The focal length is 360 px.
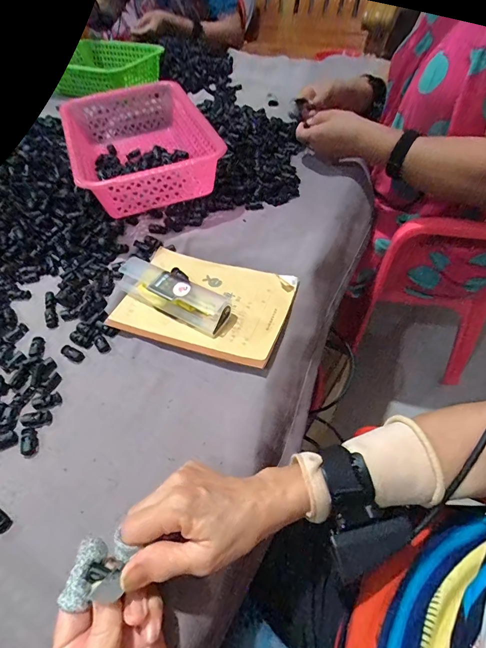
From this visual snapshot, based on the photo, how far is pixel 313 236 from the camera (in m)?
0.520

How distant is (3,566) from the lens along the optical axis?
0.971 feet

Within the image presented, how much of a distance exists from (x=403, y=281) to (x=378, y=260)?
3.26 inches

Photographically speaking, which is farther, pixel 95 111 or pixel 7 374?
pixel 95 111

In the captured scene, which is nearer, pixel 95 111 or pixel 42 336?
pixel 42 336

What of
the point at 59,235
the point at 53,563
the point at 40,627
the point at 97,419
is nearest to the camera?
the point at 40,627

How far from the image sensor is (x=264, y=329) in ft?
1.385

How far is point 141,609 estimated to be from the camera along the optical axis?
0.240m

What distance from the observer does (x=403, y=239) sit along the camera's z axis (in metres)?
0.635

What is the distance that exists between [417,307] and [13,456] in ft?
2.499

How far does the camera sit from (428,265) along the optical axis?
26.41 inches

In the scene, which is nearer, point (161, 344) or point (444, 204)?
point (161, 344)

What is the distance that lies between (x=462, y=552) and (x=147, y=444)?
28.6 cm

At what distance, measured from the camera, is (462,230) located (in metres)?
0.590

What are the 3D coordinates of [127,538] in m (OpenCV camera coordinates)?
(-0.083, 0.153, 0.254)

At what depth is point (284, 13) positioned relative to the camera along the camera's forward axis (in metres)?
1.660

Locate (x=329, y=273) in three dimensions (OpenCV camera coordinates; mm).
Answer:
(124, -73, 514)

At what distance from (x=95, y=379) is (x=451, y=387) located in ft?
3.283

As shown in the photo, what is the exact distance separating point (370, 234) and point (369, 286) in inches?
5.29

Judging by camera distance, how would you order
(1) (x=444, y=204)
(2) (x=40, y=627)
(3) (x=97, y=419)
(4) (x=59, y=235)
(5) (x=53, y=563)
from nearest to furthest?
(2) (x=40, y=627) < (5) (x=53, y=563) < (3) (x=97, y=419) < (4) (x=59, y=235) < (1) (x=444, y=204)

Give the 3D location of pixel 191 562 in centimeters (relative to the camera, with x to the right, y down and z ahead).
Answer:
(-3.6, 16.5, 24.7)

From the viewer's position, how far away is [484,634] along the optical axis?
0.690 ft

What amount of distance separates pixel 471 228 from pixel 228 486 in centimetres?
56.7
